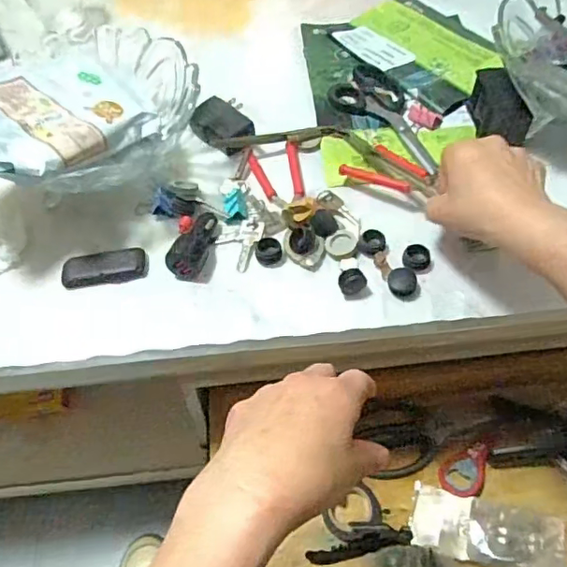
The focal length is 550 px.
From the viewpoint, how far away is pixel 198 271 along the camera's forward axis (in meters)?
0.49

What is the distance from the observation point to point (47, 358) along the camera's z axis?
462 mm

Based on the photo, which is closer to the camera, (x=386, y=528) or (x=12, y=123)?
(x=12, y=123)

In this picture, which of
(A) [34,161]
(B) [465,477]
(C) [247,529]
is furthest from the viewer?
(B) [465,477]

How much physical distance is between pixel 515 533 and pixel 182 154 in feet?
1.79

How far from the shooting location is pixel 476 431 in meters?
0.66

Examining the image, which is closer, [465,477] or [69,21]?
[465,477]

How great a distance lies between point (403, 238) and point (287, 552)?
37.1 cm

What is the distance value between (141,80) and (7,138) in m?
0.18

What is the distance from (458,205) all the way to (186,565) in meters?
0.31

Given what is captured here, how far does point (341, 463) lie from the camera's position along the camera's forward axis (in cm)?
28.9

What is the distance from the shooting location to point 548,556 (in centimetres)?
57.3

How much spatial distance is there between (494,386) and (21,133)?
0.58 meters

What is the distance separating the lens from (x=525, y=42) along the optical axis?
563 millimetres

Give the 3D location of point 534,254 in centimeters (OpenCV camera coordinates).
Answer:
(16.7, -2.0, 36.2)

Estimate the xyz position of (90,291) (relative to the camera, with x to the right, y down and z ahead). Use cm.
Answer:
(-17.5, 0.7, 49.5)

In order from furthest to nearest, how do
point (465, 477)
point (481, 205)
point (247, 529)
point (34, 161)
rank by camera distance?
point (465, 477) > point (34, 161) > point (481, 205) > point (247, 529)

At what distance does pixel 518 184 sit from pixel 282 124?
0.32 metres

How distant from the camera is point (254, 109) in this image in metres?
0.66

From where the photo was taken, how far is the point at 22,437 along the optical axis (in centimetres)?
78.3

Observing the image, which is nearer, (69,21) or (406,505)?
(406,505)

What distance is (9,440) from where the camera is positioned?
78.7 cm

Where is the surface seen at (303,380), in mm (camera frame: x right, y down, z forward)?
(12, 57, 321)
